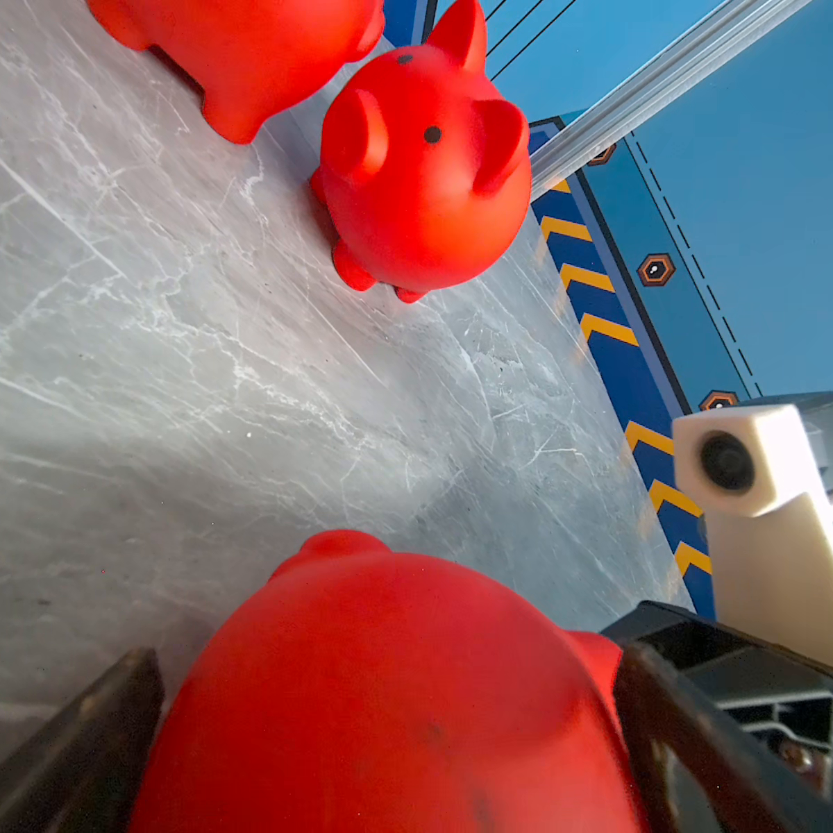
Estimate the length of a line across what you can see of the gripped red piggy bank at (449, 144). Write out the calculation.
True span ≈ 9.9 cm
Edge pixels: (319, 197), (523, 115)
Span in the image = √((523 - 319)² + (197 - 115)²) = 220 px
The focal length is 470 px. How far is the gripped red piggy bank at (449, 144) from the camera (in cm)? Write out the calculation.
Depth = focal length × true span / span in the image = 470 × 9.9 / 220 = 21.1 cm
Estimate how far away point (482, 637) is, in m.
0.083
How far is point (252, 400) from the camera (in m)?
0.177
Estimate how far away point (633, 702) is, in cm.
9.0
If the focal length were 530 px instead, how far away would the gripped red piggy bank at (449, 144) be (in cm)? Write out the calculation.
Depth = focal length × true span / span in the image = 530 × 9.9 / 220 = 23.9 cm
